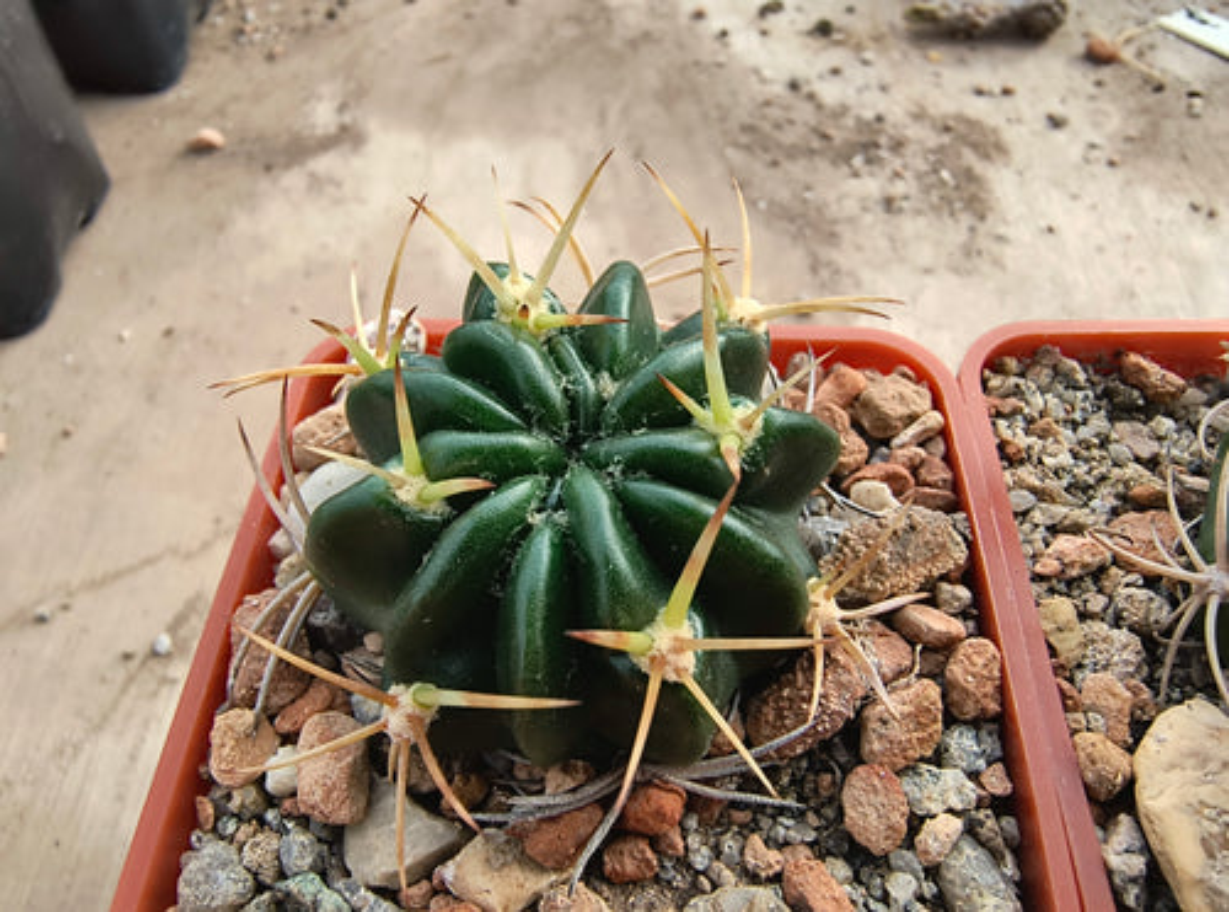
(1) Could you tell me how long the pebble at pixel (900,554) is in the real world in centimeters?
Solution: around 1.3 centimetres
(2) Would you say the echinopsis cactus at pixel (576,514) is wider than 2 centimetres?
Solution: yes
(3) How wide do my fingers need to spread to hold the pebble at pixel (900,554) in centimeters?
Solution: around 0.7 centimetres
